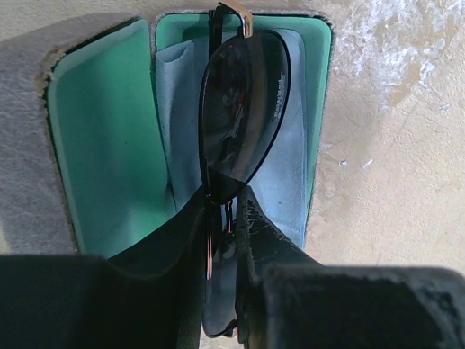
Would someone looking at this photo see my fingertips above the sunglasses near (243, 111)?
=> no
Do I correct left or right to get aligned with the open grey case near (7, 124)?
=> left
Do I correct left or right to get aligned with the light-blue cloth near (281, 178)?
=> right
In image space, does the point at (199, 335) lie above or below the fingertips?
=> below
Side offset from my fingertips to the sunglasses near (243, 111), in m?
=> 0.007 m to the right
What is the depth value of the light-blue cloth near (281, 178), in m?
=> roughly 0.161 m
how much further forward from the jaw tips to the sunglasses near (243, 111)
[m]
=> roughly 0.009 m
